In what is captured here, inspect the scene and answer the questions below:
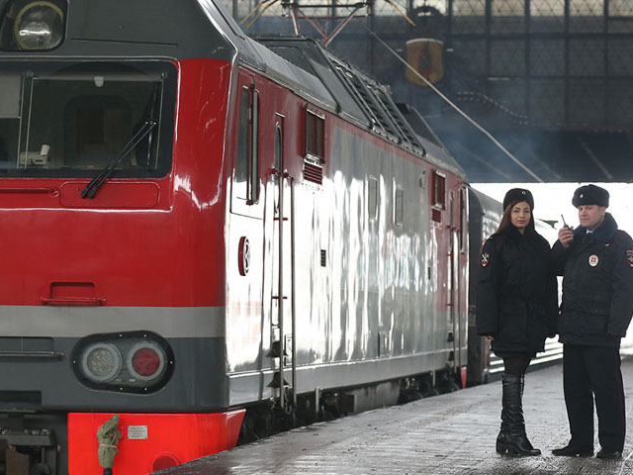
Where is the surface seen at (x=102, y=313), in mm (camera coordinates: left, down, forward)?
(1233, 436, 15592)

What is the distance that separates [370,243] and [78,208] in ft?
25.7

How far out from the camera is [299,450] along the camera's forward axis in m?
17.0

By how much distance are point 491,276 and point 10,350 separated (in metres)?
3.30

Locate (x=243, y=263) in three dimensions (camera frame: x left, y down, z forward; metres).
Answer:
(0.45, 0.16, 16.59)

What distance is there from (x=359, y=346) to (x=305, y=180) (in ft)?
11.1

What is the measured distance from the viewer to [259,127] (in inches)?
680

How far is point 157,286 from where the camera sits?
15.6m

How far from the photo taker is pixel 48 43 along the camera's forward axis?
1623 cm

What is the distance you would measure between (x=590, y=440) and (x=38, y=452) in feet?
12.4

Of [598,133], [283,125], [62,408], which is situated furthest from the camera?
[598,133]

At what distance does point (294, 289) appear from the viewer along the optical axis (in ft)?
61.7

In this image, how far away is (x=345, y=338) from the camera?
21.8 meters

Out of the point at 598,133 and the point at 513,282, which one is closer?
the point at 513,282

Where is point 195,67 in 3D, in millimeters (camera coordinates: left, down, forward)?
(714, -1000, 15960)

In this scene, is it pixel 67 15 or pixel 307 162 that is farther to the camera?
pixel 307 162

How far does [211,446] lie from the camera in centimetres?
1584

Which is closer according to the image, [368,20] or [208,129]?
[208,129]

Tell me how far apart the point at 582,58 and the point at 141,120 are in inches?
1975

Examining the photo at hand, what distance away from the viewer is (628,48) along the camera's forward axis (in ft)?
215

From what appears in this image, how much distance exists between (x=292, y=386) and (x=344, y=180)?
11.0ft

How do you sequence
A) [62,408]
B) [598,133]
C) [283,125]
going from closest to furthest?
[62,408], [283,125], [598,133]

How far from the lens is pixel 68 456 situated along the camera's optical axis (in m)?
15.5
